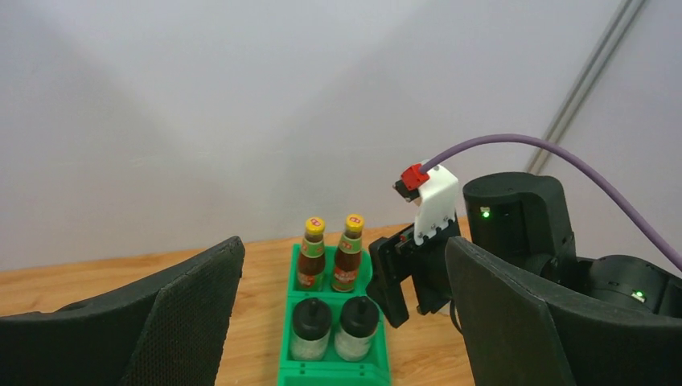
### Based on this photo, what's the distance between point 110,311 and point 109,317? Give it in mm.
~4 millimetres

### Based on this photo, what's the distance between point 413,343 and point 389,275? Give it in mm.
~361 millimetres

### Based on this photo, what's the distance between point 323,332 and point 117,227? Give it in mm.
~439 millimetres

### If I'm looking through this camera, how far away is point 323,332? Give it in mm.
~533 millimetres

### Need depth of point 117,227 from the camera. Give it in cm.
~64.8 centimetres

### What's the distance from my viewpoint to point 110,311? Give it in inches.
~2.6 inches

